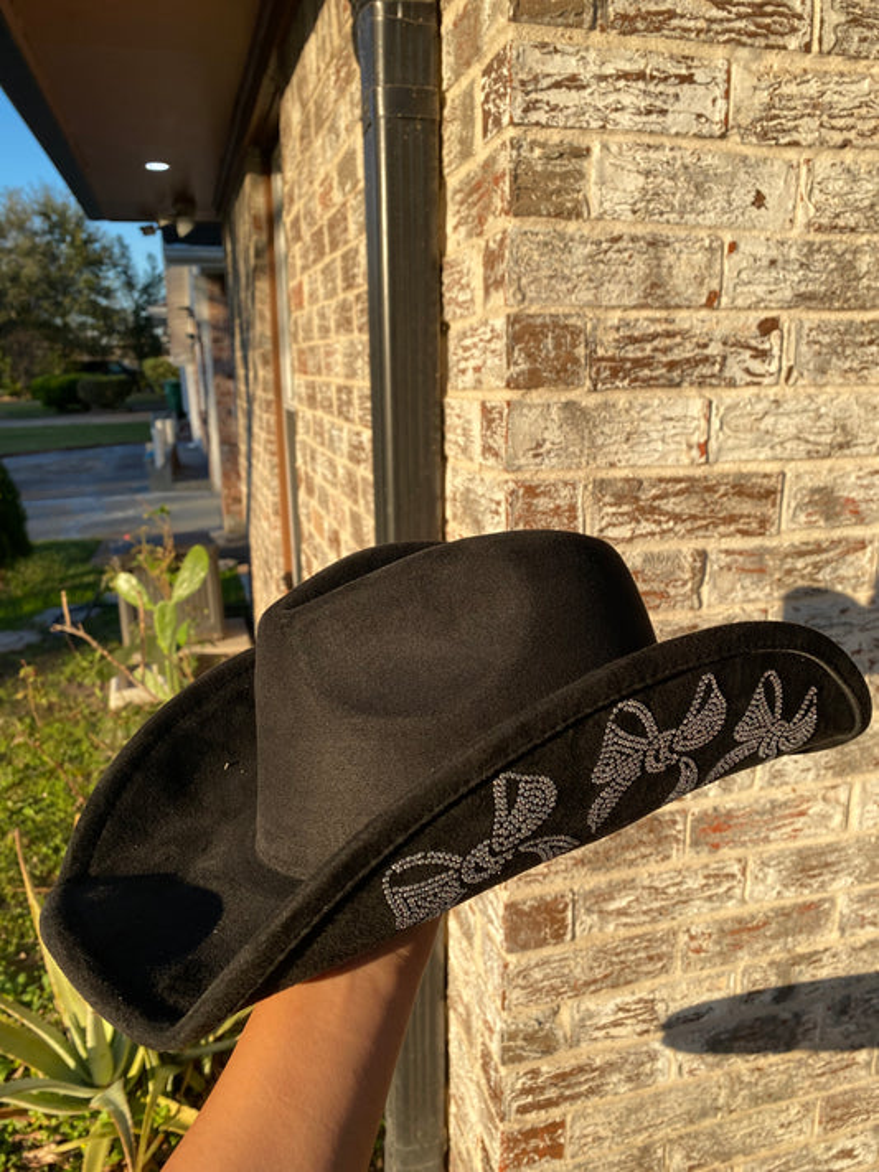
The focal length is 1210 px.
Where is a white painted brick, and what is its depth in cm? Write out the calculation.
Position in the image: (695, 187)
Opposite edges: (594, 178), (795, 195)
Span in pixels = √((795 − 594)² + (195 − 178)²) = 202 px
Actual span ≈ 18.5 cm
Depth = focal length × actual span ÷ span in pixels = 1210 × 18.5 ÷ 202 = 110.8 cm
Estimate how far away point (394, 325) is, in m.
1.260
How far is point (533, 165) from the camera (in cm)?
106.5
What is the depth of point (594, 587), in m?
0.871
